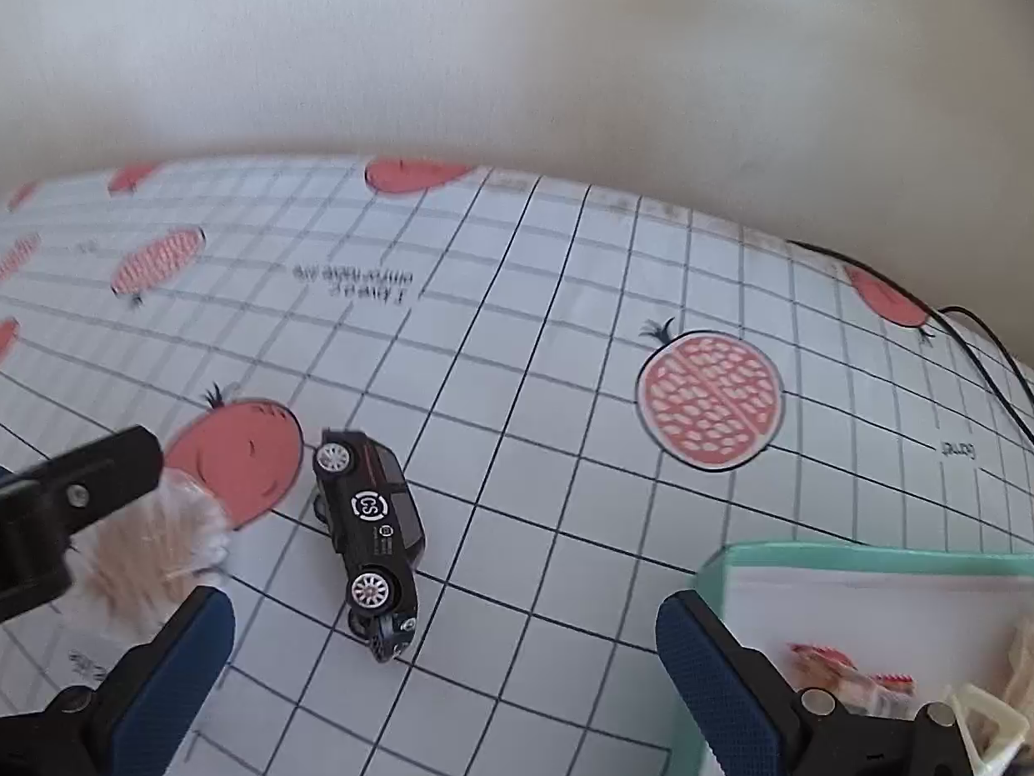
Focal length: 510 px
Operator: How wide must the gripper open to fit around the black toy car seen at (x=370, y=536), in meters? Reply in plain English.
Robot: The black toy car seen at (x=370, y=536) is roughly 0.028 m across.
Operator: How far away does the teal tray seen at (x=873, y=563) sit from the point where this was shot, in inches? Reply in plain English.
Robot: The range from the camera to the teal tray seen at (x=873, y=563) is 4.7 in.
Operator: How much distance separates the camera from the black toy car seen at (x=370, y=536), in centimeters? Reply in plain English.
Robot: The z-distance from the camera to the black toy car seen at (x=370, y=536) is 14.3 cm.
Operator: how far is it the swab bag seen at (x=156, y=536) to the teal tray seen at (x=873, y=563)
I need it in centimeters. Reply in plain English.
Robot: The swab bag seen at (x=156, y=536) and the teal tray seen at (x=873, y=563) are 24.1 cm apart.
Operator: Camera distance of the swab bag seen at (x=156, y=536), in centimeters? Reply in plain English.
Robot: In camera coordinates, the swab bag seen at (x=156, y=536) has a depth of 15.3 cm.
